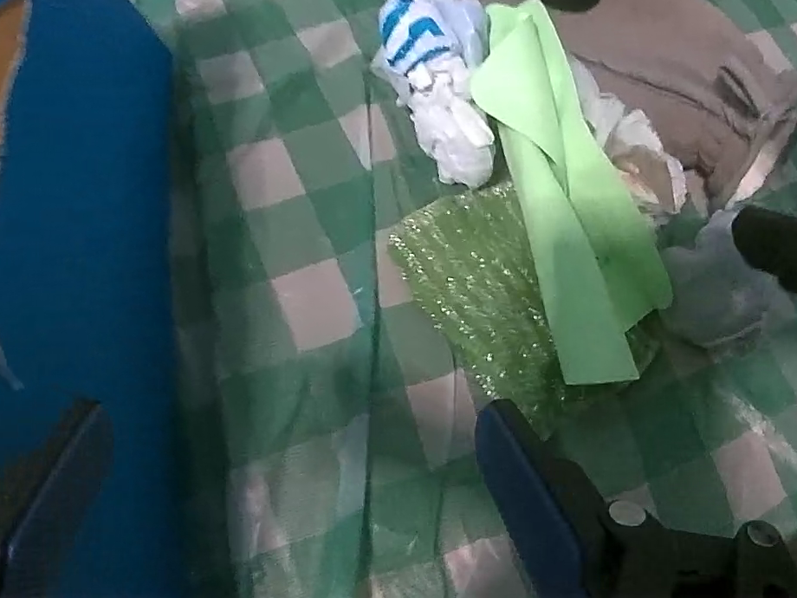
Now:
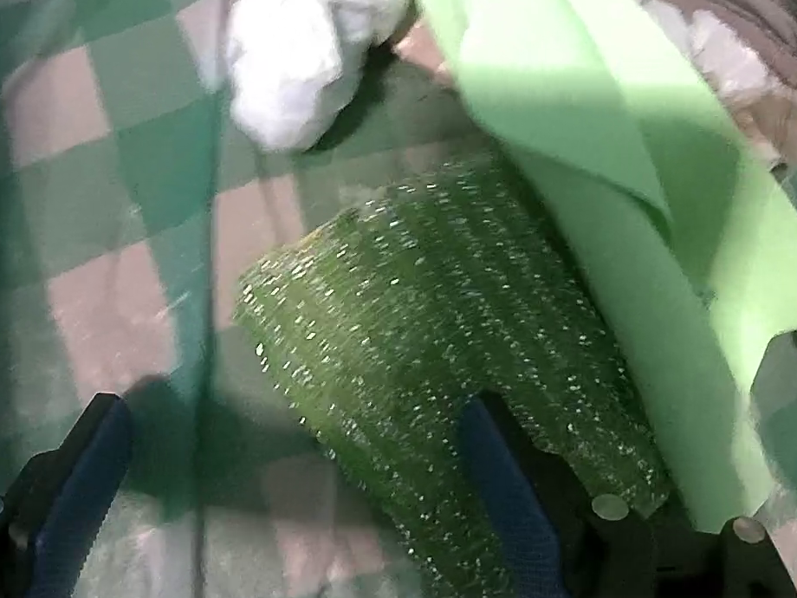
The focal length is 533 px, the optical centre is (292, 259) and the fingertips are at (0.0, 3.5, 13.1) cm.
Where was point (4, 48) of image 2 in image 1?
[224, 134]
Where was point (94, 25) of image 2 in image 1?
[285, 124]
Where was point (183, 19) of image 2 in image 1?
[342, 123]
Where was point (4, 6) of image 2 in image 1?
[215, 103]
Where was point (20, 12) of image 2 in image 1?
[228, 109]
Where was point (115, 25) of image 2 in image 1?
[299, 124]
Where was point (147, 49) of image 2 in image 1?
[322, 141]
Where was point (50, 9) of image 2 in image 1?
[251, 110]
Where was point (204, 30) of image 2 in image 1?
[359, 131]
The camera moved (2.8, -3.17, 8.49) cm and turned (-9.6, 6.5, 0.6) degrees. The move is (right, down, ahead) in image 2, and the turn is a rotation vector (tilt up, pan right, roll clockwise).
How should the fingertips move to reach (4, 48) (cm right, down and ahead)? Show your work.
Match in image 1: (224, 134)
Lens distortion: too large to triangulate
Depth ≈ 13.6 cm
Right of the camera ≈ -8.8 cm
Down from the camera ≈ -6.4 cm
From the fingertips = (right, down, depth) - fingertips = (-8.8, -6.4, 13.6) - (0.0, 3.5, 13.1) = (-8.8, -9.9, 0.5) cm
If I closed now, would that point be between the fingertips? no
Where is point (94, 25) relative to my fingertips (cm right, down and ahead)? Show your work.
Match in image 1: (285, 124)
Lens distortion: too large to triangulate
Depth ≈ 13.8 cm
Right of the camera ≈ -5.8 cm
Down from the camera ≈ -6.9 cm
From the fingertips = (right, down, depth) - fingertips = (-5.8, -6.9, 13.8) - (0.0, 3.5, 13.1) = (-5.8, -10.4, 0.7) cm
If I closed now, would that point be between the fingertips? no
